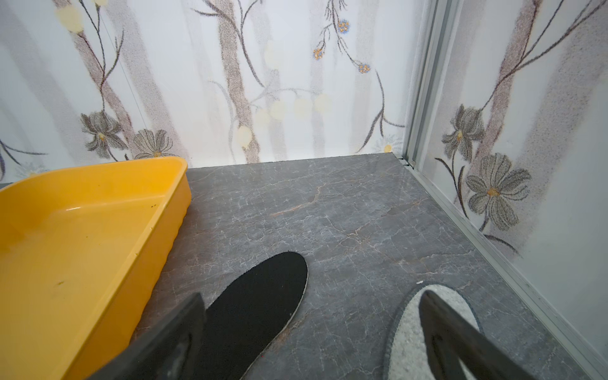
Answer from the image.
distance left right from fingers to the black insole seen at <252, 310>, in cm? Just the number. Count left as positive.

5.8

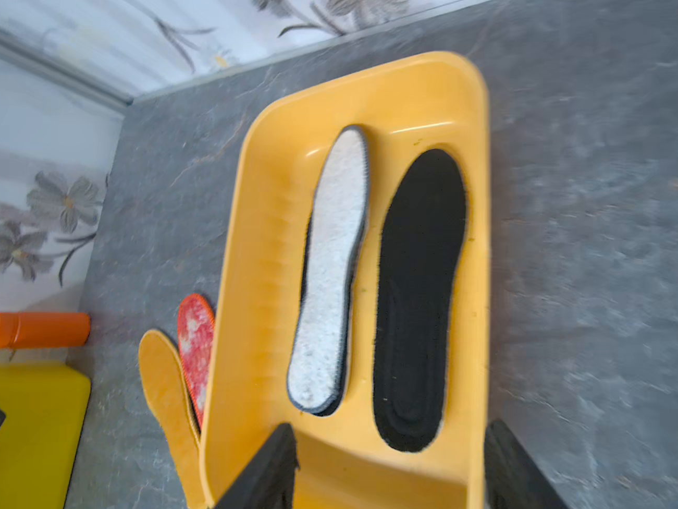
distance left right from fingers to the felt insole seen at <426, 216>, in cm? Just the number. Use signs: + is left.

-3.6

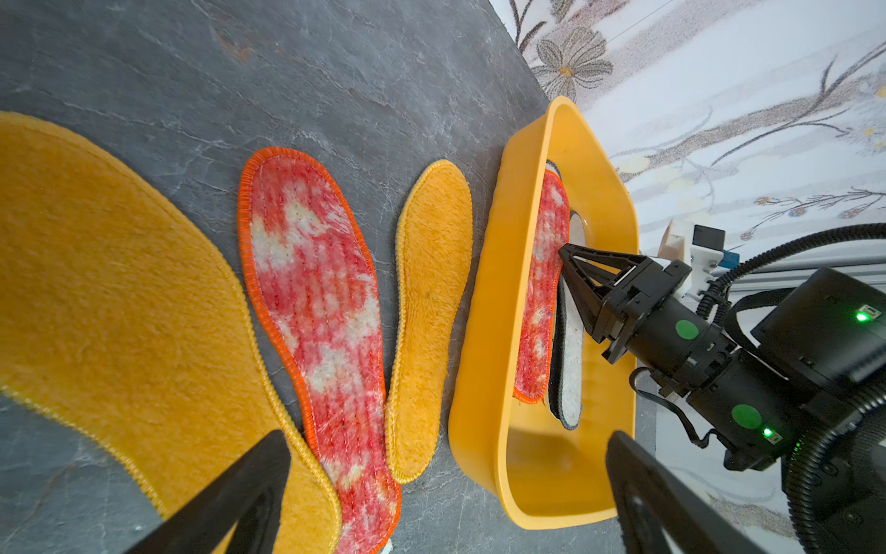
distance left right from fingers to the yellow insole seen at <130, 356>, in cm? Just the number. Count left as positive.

13.4

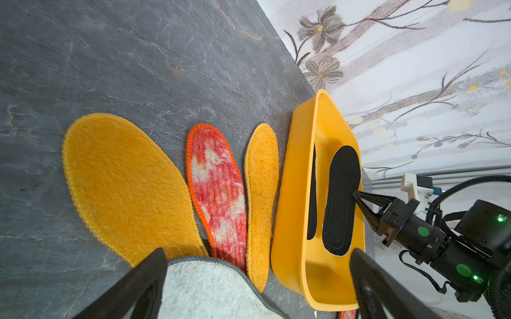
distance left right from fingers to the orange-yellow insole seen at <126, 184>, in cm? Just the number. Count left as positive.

11.7

